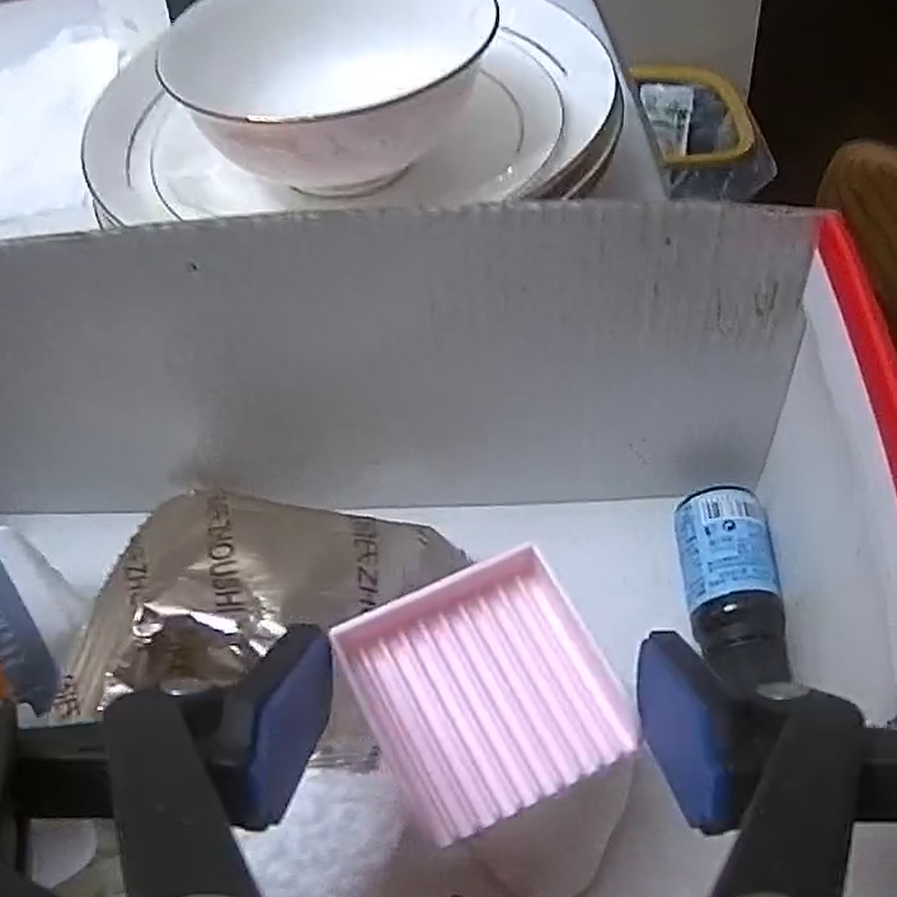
For a two-finger grasp, how wide is the pink ribbed dish (millimetres)? Leave out the unit.
Answer: 40
How much distance lies between the bottle at (717, 525) and the bowl at (322, 71), point to point (millimetres)? Leave out the unit.
Answer: 217
Which is the closer of the two, the bowl or the pink ribbed dish?
Answer: pink ribbed dish
i need the depth for the bottle at (717, 525)
Answer in millimetres. Leave out the unit.
Answer: 244
